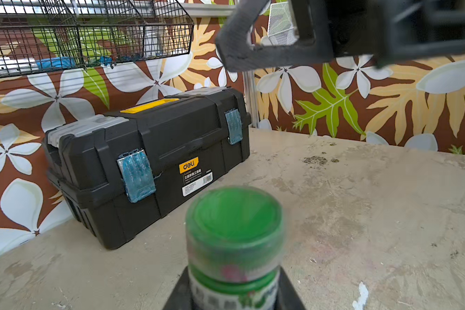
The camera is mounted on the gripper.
jaws-to-paint jar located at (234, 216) translation: 0 centimetres left / 4 centimetres up / 1 centimetre back
